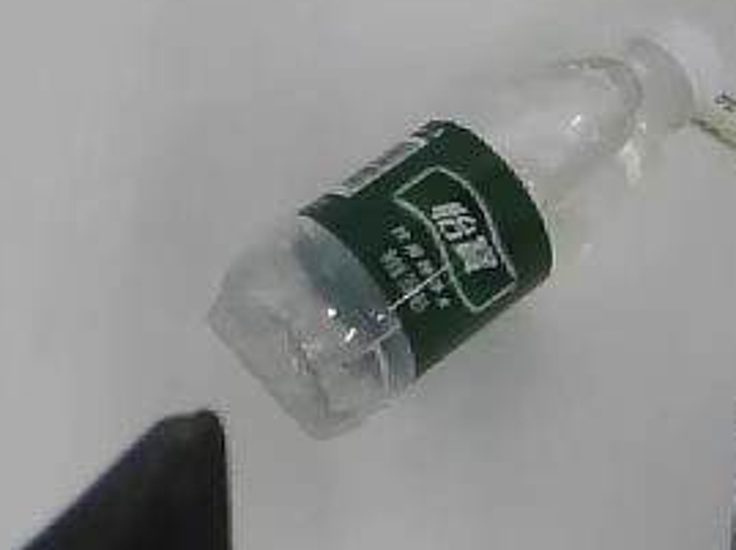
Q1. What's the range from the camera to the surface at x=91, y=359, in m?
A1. 0.416 metres or so.

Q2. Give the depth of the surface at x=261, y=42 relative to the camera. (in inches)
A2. Somewhere near 19.3 inches.

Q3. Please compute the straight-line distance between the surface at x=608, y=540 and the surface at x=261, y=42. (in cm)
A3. ~22.3 centimetres

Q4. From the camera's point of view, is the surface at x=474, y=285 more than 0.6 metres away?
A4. no

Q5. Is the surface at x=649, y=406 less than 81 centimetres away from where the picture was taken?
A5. yes

